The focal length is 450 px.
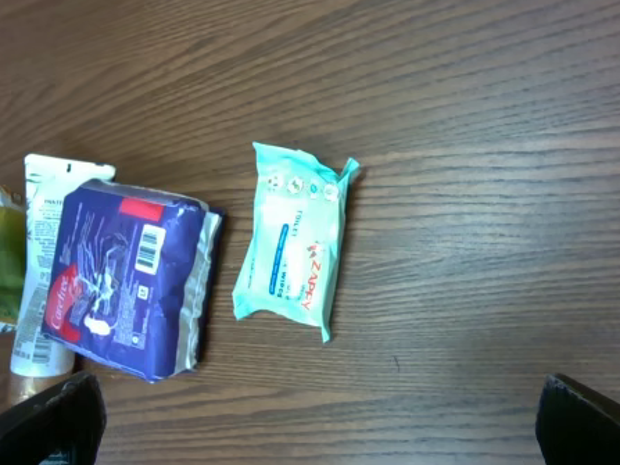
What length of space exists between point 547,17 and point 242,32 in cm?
22.3

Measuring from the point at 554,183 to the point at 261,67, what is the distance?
228mm

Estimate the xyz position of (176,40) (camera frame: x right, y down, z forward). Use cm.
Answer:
(-11.5, -16.5, 38.9)

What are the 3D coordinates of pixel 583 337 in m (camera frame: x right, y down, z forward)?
(0.160, 0.062, 0.259)

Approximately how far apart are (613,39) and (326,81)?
0.598ft

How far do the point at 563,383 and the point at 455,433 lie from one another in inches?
8.91

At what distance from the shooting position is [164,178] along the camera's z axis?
38.6cm

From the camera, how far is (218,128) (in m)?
0.367

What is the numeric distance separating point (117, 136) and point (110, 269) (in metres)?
0.144

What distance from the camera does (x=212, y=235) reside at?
0.335 metres

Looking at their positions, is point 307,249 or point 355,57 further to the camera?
point 355,57

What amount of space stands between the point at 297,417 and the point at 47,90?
39.2 cm

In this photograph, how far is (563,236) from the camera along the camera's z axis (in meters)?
0.266

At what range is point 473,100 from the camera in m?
0.290

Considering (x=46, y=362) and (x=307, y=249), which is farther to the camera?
(x=46, y=362)

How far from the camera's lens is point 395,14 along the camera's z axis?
0.314 meters

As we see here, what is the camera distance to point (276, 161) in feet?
1.028

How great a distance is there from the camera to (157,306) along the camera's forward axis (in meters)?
0.312

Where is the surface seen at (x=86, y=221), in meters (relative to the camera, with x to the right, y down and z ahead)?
(-0.168, -0.008, 0.340)

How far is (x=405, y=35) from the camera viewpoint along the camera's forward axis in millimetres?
311

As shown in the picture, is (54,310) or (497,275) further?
(54,310)

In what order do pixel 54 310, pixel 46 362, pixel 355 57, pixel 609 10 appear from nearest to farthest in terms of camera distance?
pixel 609 10, pixel 355 57, pixel 54 310, pixel 46 362

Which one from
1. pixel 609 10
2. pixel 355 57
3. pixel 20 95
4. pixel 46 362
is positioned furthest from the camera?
pixel 20 95
